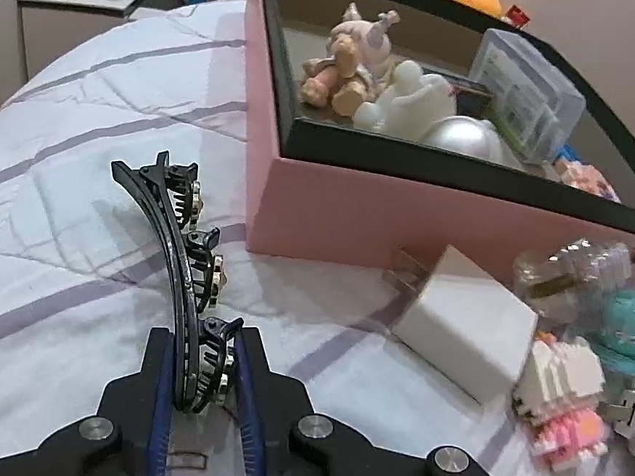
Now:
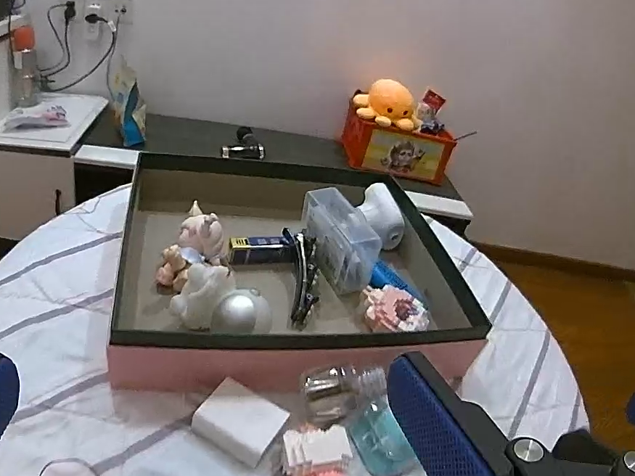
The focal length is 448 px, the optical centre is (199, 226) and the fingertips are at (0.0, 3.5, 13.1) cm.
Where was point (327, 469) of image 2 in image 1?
[586, 405]
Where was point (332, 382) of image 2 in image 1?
[555, 271]
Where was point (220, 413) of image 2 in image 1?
[451, 302]
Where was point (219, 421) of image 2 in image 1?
[451, 315]
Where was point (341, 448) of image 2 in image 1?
[596, 372]
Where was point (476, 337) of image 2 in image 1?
out of view
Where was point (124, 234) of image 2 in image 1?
[265, 25]
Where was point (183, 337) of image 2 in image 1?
[412, 150]
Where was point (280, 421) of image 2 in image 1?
[529, 323]
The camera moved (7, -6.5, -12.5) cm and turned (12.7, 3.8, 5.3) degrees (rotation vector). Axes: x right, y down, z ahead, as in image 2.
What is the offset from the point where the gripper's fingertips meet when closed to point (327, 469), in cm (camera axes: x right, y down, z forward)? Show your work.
Match in image 1: (586, 405)
Lens distortion: too large to triangulate
Depth ≈ 23.0 cm
Right of the camera ≈ 7.6 cm
Down from the camera ≈ 14.4 cm
From the fingertips = (right, down, depth) - fingertips = (7.6, 14.4, 23.0) - (0.0, 3.5, 13.1) = (7.6, 10.9, 9.9) cm
Would the fingertips close on that exact spot? no
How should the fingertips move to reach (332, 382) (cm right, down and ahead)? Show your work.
Match in image 1: (555, 271)
Lens distortion: too large to triangulate
Depth ≈ 27.2 cm
Right of the camera ≈ 8.7 cm
Down from the camera ≈ 10.2 cm
From the fingertips = (right, down, depth) - fingertips = (8.7, 10.2, 27.2) - (0.0, 3.5, 13.1) = (8.7, 6.7, 14.1) cm
Would the fingertips close on that exact spot? no
